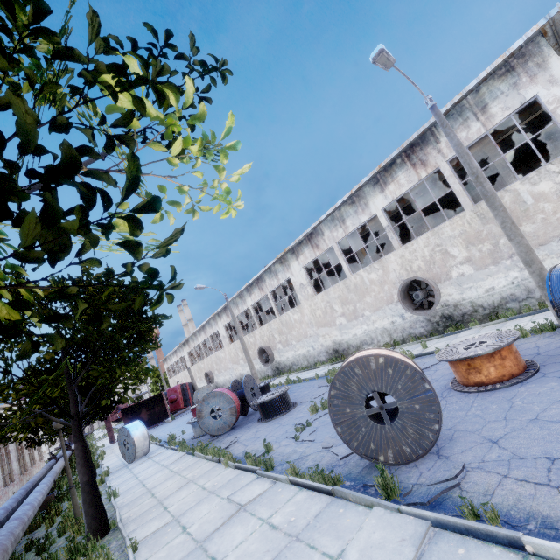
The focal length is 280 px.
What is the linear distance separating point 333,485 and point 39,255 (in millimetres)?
6178

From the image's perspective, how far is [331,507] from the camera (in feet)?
16.2

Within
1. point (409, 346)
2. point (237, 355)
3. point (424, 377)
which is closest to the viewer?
point (424, 377)

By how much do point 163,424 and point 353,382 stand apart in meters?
30.3

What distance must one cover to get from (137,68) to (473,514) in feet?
19.1

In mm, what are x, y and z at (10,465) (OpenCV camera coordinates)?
(-21541, 14838, 22344)

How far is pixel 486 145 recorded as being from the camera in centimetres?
1457

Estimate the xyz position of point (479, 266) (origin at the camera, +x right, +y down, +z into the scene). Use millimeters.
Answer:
(9707, -658, 13594)

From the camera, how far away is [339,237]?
1978 centimetres

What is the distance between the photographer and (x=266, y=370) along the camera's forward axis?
3055cm

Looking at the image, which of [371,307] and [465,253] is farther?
[371,307]

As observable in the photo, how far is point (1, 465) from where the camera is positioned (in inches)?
820

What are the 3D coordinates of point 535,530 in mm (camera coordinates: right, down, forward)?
(2813, 2765, 3088)

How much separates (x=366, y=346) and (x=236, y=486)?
14.3 meters

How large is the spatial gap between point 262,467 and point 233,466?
181cm

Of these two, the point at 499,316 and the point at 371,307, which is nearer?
the point at 499,316

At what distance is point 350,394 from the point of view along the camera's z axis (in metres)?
5.66

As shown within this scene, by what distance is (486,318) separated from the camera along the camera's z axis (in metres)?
13.8

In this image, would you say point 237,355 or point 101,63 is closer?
point 101,63

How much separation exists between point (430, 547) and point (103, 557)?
21.7 ft

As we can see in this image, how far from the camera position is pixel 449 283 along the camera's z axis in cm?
1479

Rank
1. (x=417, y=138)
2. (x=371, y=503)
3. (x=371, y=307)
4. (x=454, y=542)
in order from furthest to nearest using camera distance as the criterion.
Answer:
(x=371, y=307) > (x=417, y=138) > (x=371, y=503) > (x=454, y=542)

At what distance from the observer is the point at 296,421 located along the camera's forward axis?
1088cm
